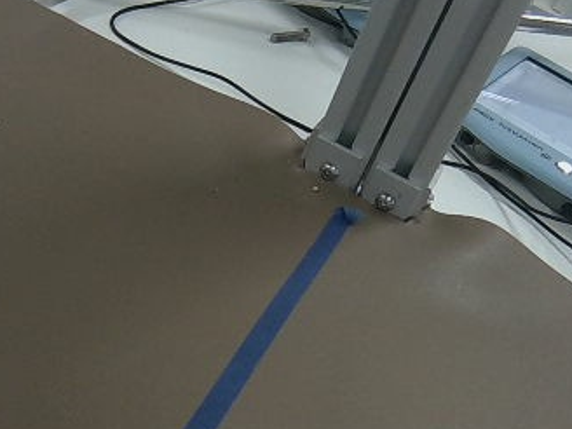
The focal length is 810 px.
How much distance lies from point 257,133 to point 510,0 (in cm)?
15.3

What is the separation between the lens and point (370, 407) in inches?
12.75

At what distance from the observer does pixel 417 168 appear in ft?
1.327

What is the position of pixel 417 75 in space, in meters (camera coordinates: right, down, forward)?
(0.061, -0.064, 0.381)

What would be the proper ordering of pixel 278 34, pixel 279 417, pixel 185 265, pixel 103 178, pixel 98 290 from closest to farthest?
pixel 279 417 → pixel 98 290 → pixel 185 265 → pixel 103 178 → pixel 278 34

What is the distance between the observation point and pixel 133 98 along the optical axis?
43.5 cm

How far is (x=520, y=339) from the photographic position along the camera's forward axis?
1.266 ft

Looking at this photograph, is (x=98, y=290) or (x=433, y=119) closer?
(x=98, y=290)

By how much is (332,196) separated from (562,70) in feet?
1.730

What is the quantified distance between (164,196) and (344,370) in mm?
120

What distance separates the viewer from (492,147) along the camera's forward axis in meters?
0.698

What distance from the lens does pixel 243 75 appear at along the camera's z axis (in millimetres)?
712

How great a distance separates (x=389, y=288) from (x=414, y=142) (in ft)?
0.241

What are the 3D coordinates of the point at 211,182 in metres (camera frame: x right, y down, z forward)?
(-0.037, -0.016, 0.402)

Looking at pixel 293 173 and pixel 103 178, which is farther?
pixel 293 173

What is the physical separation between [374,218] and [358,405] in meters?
0.120

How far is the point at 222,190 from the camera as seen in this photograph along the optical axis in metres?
0.399

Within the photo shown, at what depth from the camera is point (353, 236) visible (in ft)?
1.314

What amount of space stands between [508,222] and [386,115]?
11.97 inches

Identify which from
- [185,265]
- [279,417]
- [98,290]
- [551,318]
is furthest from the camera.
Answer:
[551,318]

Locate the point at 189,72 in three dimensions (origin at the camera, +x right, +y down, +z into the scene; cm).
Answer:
(-8.1, -11.8, 68.8)

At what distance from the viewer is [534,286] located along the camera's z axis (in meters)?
0.418

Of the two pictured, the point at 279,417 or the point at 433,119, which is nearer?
the point at 279,417
